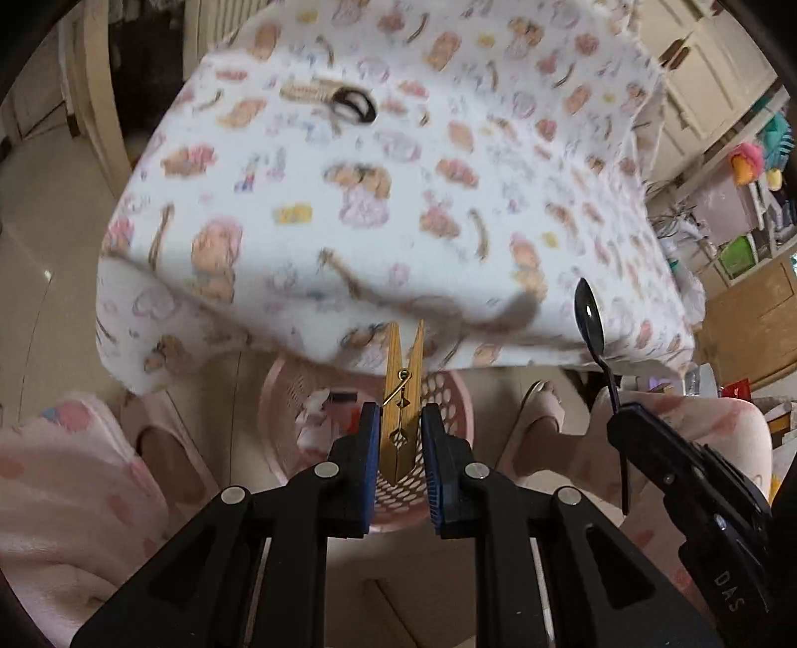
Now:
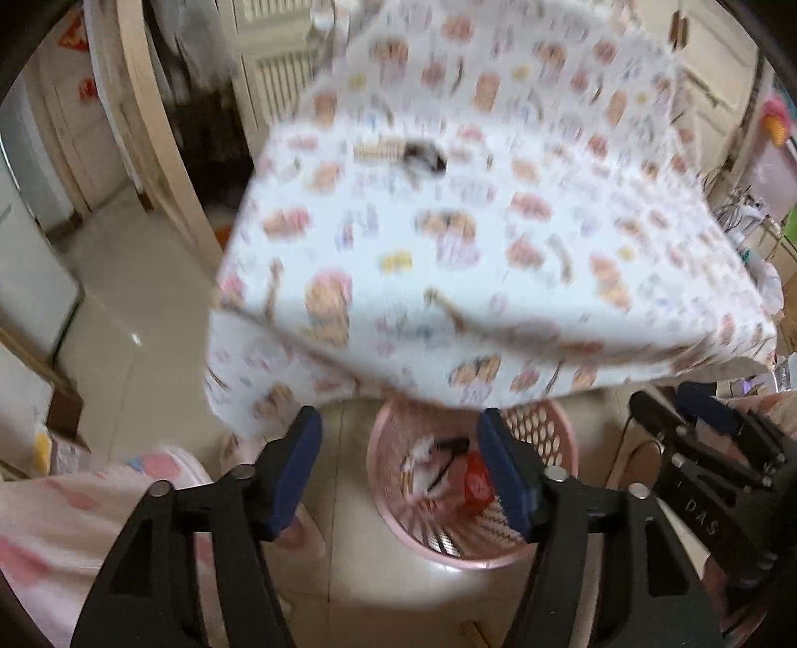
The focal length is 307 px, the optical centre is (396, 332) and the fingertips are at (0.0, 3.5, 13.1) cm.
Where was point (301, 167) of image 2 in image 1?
[222, 100]
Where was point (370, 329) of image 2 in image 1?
[258, 287]
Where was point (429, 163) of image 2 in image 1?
[357, 111]
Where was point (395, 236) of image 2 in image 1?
[299, 186]
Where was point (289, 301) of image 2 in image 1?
[175, 251]
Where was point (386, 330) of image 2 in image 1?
[274, 289]
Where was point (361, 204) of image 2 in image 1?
[273, 146]
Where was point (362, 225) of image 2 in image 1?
[267, 170]
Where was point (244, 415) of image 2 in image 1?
[134, 368]
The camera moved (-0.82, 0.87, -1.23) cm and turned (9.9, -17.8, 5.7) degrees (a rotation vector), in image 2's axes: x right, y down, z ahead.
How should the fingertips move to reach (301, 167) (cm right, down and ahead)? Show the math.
In image 1: (222, 100)
Lens distortion: too large to triangulate
Depth ≈ 21.7 cm
Right of the camera ≈ -7.8 cm
Down from the camera ≈ -13.5 cm
From the fingertips = (right, down, depth) - fingertips = (-7.8, -13.5, 21.7) - (0.0, 3.5, 13.1) = (-7.8, -17.0, 8.6) cm
If I closed now, would that point be between the fingertips? no
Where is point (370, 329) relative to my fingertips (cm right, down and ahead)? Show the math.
In image 1: (258, 287)
Lens distortion: too large to triangulate
Depth ≈ 15.3 cm
Right of the camera = (x - centre x) × depth / focal length = (370 - 396) × 15.3 / 307 = -1.3 cm
Down from the camera = (y - centre y) × depth / focal length = (329 - 332) × 15.3 / 307 = -0.1 cm
From the fingertips = (right, down, depth) - fingertips = (-1.3, -0.1, 15.3) - (0.0, 3.5, 13.1) = (-1.3, -3.6, 2.2) cm
If I closed now, would that point be between the fingertips? no
